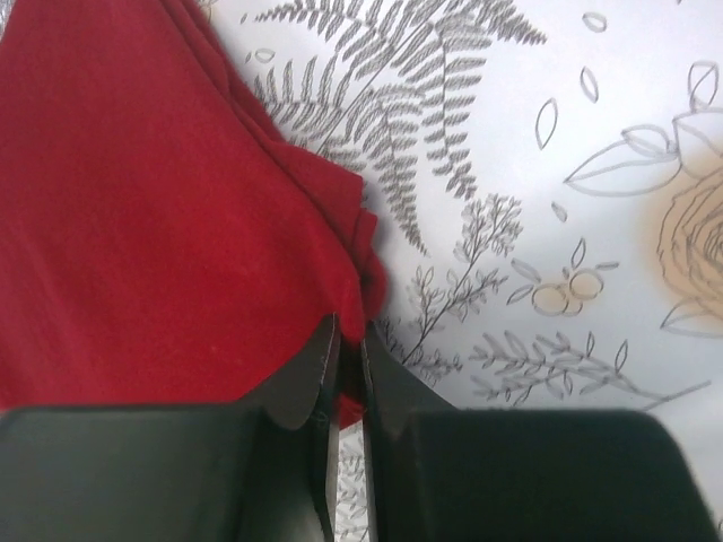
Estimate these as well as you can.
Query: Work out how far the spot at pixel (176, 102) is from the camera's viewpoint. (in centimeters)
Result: 15.1
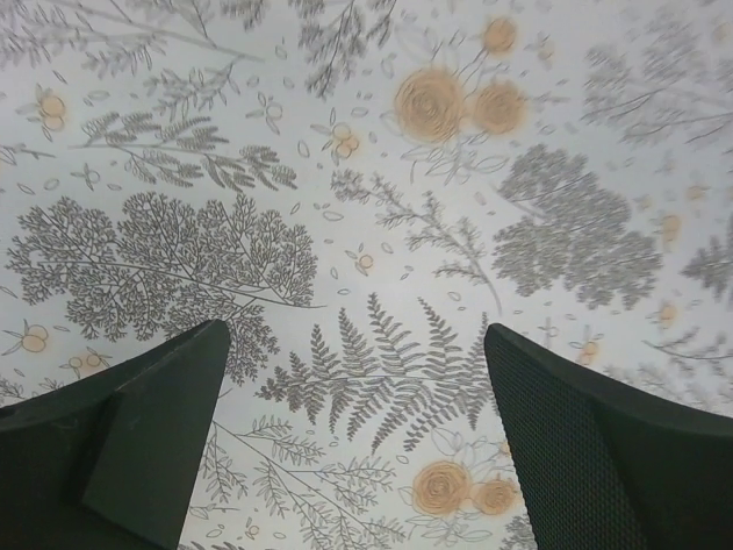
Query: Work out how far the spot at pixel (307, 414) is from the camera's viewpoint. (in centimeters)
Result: 26.9
